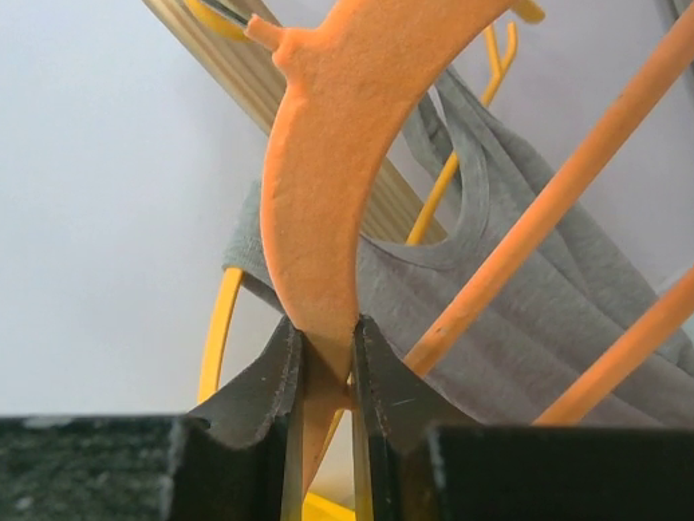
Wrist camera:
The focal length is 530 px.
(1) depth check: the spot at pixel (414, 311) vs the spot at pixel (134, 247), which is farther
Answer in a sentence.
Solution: The spot at pixel (134, 247) is further away.
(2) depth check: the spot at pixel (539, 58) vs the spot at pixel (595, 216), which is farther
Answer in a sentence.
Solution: The spot at pixel (595, 216) is further away.
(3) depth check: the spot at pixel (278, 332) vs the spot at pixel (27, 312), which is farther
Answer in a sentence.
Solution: The spot at pixel (27, 312) is further away.
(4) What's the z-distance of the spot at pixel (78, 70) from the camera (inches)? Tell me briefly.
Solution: Approximately 16.1 inches.
